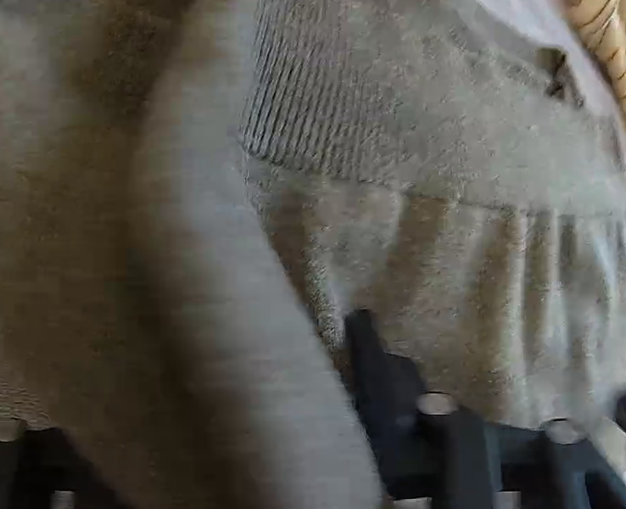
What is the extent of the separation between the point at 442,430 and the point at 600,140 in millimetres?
279

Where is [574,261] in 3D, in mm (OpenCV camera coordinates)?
(142, 7, 203)

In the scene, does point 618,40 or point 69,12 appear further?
point 618,40

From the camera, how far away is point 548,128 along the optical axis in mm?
204

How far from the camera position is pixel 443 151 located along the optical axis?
14.6 centimetres

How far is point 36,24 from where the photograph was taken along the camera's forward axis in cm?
7.7

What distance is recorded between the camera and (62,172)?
3.23 inches

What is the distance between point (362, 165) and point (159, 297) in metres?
0.071

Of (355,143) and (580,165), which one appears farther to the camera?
(580,165)

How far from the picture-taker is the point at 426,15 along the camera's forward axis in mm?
156

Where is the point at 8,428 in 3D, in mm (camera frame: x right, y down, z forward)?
(-61, 38, 67)

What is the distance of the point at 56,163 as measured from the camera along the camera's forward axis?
0.267 feet

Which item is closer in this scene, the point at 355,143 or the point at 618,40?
the point at 355,143

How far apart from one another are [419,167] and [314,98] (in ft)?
0.143

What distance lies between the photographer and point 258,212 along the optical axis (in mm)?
106

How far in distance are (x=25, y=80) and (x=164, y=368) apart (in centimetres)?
7.3

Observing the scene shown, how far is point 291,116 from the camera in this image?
11.3cm

